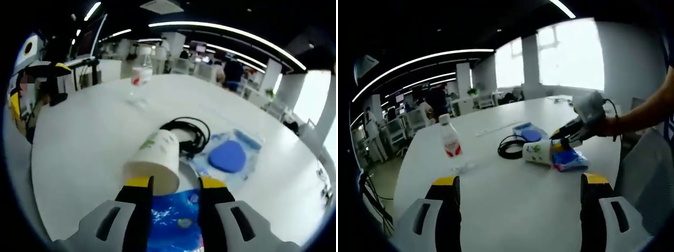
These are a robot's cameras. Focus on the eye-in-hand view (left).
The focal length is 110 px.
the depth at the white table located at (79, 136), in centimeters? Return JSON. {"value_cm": 17.7}
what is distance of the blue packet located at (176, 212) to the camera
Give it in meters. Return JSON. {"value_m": 0.109}
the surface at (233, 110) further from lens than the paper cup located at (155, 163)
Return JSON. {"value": true}
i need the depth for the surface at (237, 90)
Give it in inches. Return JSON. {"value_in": 90.9}
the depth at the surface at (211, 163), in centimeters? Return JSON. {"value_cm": 19.0}
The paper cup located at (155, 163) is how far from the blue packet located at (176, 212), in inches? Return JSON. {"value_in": 3.0}
